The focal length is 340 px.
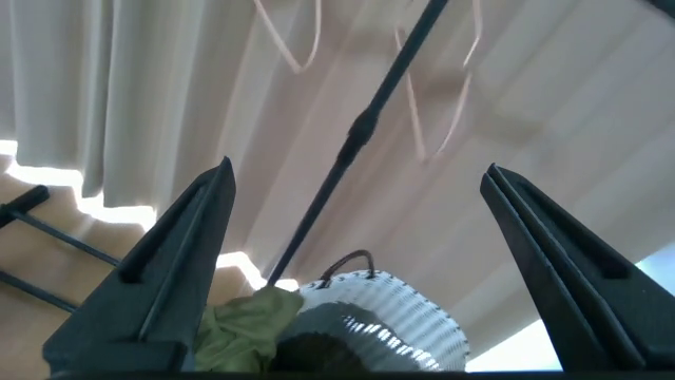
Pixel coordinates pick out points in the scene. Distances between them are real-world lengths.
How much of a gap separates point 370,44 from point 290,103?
21.8 centimetres

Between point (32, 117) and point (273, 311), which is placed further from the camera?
point (32, 117)

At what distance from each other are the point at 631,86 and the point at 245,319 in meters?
0.842

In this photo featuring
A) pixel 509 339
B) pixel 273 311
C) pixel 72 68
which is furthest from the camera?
pixel 509 339

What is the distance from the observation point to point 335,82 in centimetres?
72.5

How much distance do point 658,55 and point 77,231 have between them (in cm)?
140.6

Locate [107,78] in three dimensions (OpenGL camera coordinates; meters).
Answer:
(-0.548, 0.267, -0.801)

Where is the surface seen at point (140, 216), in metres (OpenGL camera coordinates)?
(-0.602, -0.078, -1.038)

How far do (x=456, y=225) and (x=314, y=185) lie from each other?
0.407 metres

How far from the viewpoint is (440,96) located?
0.725 meters

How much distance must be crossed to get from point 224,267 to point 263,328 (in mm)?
583

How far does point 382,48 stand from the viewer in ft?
2.201

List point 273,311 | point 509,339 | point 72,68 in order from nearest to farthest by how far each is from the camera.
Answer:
point 273,311 < point 72,68 < point 509,339

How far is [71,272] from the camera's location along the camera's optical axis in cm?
86.3

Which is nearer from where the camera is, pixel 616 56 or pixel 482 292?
pixel 616 56

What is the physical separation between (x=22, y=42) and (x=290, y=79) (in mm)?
613

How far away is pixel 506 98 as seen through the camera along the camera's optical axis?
2.346ft

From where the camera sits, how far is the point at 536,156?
0.795 meters

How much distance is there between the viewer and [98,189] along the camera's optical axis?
3.318 ft

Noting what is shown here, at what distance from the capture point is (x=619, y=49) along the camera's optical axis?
641 mm

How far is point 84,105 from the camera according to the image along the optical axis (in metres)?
0.839

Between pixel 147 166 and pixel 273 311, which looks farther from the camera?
pixel 147 166

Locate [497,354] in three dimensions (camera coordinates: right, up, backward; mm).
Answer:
(485, -497, -1043)
